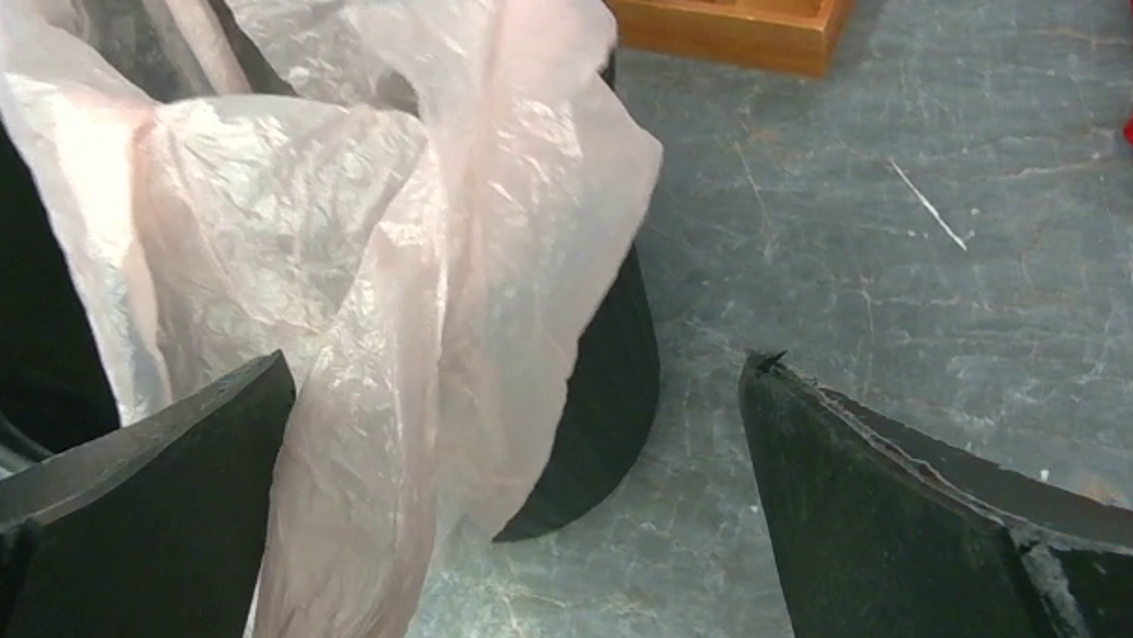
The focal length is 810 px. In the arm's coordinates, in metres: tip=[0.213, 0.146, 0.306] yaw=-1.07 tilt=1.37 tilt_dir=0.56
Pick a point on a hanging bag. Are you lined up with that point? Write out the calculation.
Hanging bag: at (299, 166)
Going straight down, the gripper lands at: (523, 380)
Offset right in the picture ≈ -0.041 m
Offset up in the picture ≈ 0.043 m
Picture right, in the arm's axes = (cos(yaw), sin(yaw)) = (cos(-1.07), sin(-1.07)) = (0.480, -0.877)
Picture up, in the arm's axes = (-sin(yaw), cos(yaw)) = (0.877, 0.480)
Move = offset right * picture right + offset up * picture up = -0.041 * (0.480, -0.877) + 0.043 * (0.877, 0.480) = (0.018, 0.057) m
New position = tip + move = (0.213, 0.146) + (0.018, 0.057) = (0.231, 0.203) m
Length of the move = sqrt(0.018^2 + 0.057^2) = 0.060 m
Lined up (within 0.02 m)? 0.060 >= 0.02, so no
